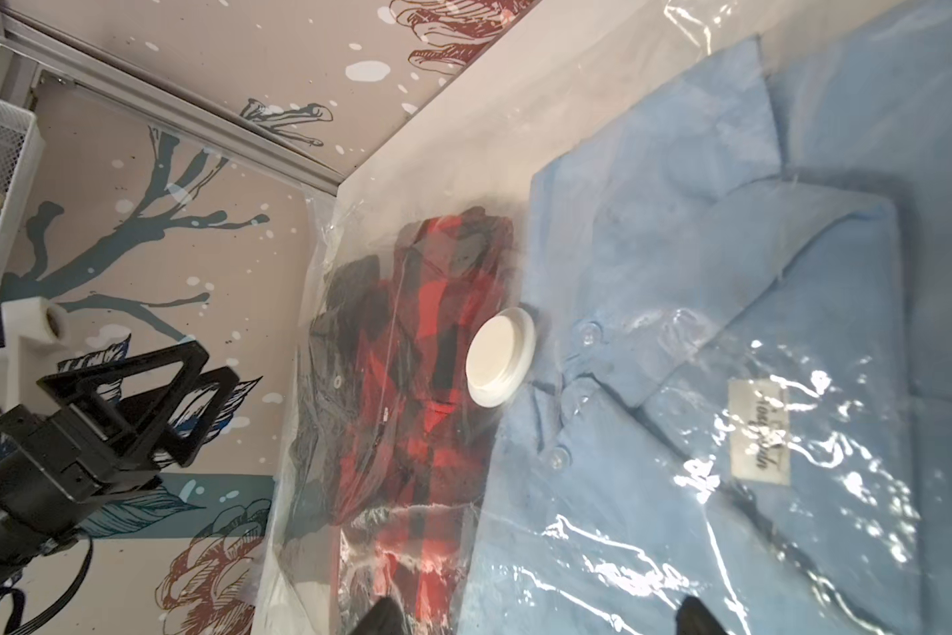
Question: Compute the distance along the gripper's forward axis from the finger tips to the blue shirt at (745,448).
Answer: Depth-wise, along the approach, the blue shirt at (745,448) lies in front of the fingers by 72 millimeters.

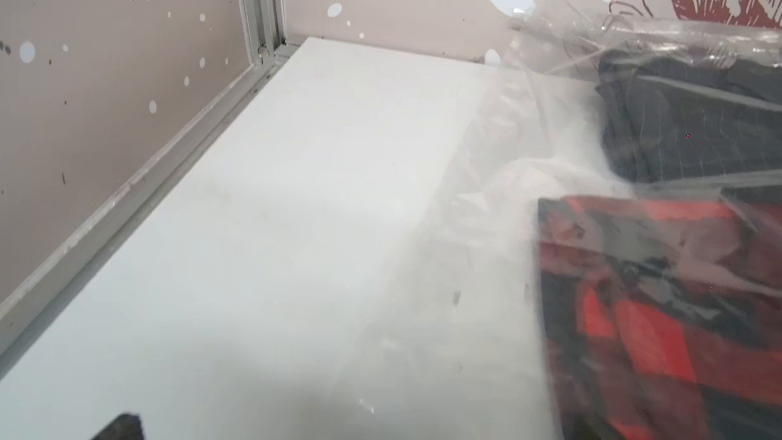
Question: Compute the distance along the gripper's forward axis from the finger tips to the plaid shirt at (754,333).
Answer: Depth-wise, along the approach, the plaid shirt at (754,333) lies in front of the fingers by 84 millimeters.

